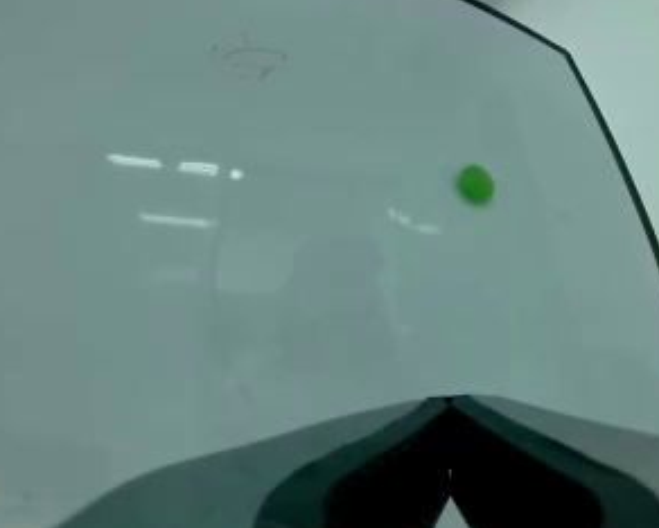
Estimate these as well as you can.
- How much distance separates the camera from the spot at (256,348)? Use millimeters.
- 166 millimeters
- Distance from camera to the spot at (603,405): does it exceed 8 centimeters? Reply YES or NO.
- YES
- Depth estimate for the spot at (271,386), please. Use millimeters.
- 161 millimeters
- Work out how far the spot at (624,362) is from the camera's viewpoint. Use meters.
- 0.213 meters
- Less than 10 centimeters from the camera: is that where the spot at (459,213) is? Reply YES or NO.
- NO
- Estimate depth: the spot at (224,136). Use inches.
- 7.9 inches
